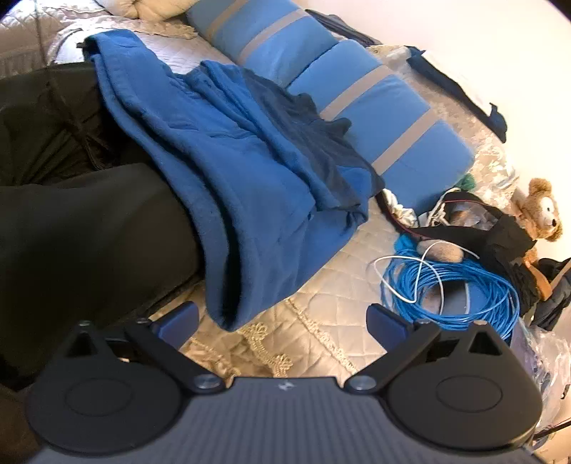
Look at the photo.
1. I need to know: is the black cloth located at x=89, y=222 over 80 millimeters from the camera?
Yes
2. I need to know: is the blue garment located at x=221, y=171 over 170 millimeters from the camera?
Yes
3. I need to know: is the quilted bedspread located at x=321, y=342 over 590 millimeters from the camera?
No
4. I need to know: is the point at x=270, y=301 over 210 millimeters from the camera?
Yes
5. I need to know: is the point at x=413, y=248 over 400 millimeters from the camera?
Yes
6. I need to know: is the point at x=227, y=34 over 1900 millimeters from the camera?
No
